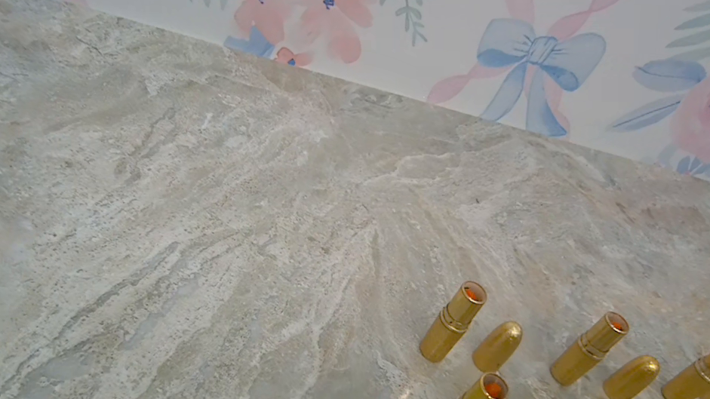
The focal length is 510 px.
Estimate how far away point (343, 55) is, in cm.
55.1
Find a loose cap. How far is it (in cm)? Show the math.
Position in the image: (631, 378)
Edge pixels: (608, 397), (657, 359)
Size in pixels = √((657 − 608)² + (397 − 359)²) = 62 px
True size ≈ 4.1 cm
Depth = focal length × true size / size in pixels = 510 × 4.1 / 62 = 33.7 cm
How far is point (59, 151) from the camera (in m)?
0.35
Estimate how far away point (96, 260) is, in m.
0.30
